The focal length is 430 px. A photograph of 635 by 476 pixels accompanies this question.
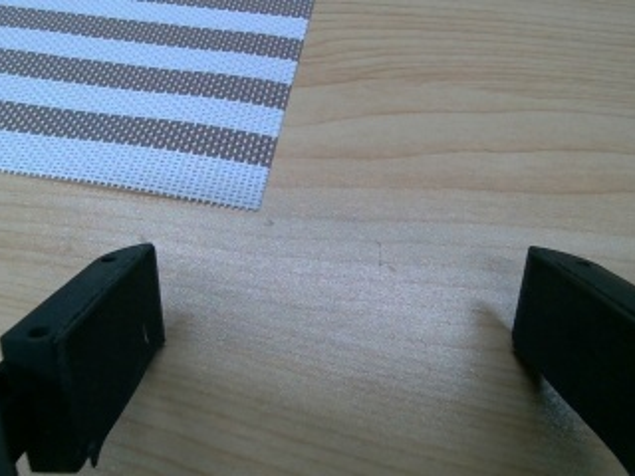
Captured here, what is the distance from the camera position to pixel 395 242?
11.5 cm

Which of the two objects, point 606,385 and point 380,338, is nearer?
point 606,385

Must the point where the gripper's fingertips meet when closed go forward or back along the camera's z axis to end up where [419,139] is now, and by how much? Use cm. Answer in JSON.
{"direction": "forward", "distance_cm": 1.9}

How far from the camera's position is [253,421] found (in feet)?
0.30

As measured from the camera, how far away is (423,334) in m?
0.10

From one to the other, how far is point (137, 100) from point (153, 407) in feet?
0.31

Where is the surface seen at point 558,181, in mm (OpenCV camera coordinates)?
(70, -16, 127)

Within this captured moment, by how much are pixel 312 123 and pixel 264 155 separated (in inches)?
0.75

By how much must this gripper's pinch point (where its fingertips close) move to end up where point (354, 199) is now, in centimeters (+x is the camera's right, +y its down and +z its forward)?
(0.6, -1.9, 0.8)

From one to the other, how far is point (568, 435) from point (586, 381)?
0.097ft

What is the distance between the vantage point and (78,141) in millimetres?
125

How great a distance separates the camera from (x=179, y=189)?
119 millimetres

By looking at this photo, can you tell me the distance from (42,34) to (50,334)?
0.14 m

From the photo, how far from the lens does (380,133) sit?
0.13 metres

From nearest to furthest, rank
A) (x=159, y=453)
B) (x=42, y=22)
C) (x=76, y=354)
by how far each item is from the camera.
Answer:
(x=76, y=354)
(x=159, y=453)
(x=42, y=22)

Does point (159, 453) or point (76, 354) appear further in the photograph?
point (159, 453)

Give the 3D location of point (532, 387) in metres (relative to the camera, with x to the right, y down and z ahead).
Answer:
(0.049, 0.034, 0.099)

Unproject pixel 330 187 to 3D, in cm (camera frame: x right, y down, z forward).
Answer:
(0.4, -1.4, 12.2)

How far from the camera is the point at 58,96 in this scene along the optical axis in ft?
0.44

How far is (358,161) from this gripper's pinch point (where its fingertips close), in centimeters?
3.5

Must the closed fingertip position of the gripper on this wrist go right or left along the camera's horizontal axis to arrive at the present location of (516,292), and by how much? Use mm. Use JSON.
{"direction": "right", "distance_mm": 46}

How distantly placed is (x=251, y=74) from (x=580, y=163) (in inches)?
4.16

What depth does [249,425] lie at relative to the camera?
0.09m

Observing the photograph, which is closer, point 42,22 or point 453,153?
point 453,153

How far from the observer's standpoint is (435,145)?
13.1 cm

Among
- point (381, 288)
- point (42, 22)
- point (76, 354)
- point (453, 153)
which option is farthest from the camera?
point (42, 22)

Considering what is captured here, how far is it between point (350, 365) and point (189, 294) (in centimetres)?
4.3
